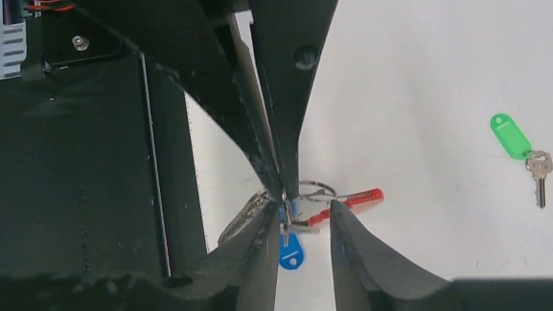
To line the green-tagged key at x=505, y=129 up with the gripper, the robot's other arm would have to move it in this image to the left.
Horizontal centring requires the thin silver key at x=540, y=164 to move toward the left.
